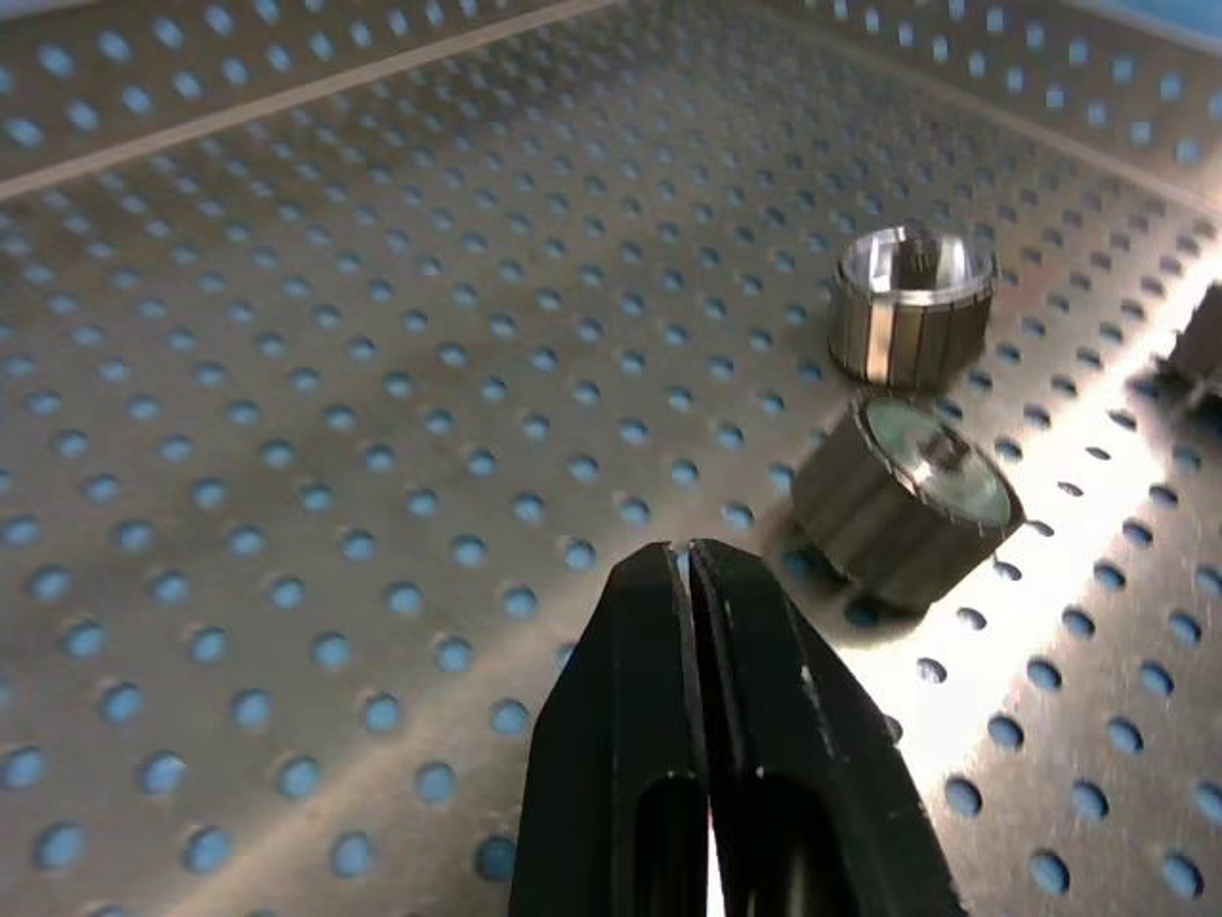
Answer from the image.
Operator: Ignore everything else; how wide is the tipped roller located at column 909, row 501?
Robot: 4 cm
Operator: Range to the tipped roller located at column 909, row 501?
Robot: 13 cm
